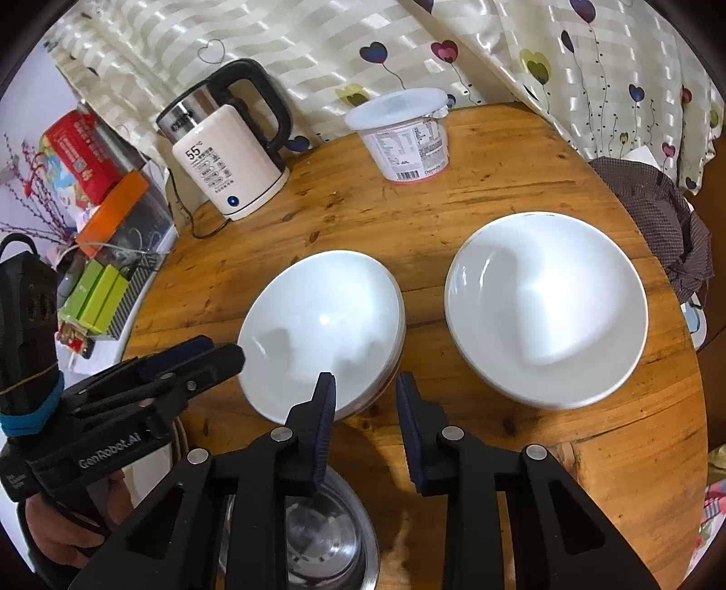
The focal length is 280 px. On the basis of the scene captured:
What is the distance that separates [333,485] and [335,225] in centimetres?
25.7

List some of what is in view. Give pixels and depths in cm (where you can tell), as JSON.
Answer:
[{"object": "shiny metal bowl", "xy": [327, 545], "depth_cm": 13.1}, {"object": "round wooden table", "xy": [521, 191], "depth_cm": 22.9}, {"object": "white tub", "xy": [403, 135], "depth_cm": 23.7}, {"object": "white kettle", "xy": [226, 167], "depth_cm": 34.7}, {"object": "curtain", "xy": [317, 41]}]

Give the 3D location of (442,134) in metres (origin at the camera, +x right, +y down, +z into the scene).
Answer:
(0.086, -0.187, 0.250)

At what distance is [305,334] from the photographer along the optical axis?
186 millimetres

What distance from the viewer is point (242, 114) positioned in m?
0.32

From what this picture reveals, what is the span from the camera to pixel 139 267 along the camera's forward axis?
1.636 feet

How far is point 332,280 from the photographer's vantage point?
0.18 m

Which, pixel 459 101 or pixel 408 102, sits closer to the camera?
pixel 408 102

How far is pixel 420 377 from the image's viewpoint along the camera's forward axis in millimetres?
179

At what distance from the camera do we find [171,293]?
398mm

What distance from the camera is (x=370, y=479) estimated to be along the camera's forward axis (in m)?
0.15

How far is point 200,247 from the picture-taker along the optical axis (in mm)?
437

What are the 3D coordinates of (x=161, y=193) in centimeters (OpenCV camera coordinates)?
(-57.6, -32.9, 59.8)

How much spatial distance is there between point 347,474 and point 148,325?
0.44 meters

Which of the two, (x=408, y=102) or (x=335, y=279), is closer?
(x=335, y=279)

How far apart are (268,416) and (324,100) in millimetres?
496

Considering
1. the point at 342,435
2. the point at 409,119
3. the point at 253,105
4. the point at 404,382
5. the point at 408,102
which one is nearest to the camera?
the point at 404,382

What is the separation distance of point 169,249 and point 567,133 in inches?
35.95
